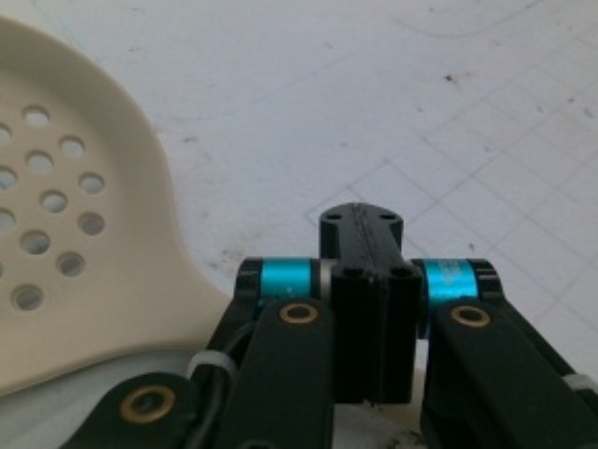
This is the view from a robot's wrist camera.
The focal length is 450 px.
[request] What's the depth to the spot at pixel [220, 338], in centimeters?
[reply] about 7.2 centimeters
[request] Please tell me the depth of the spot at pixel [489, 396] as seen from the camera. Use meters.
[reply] about 0.054 meters
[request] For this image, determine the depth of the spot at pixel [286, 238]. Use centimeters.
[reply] about 14.2 centimeters
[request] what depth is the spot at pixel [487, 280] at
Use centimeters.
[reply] about 7.7 centimeters
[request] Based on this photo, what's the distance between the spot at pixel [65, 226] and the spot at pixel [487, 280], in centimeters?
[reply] about 9.4 centimeters
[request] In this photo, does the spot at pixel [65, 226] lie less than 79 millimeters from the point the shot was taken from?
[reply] no
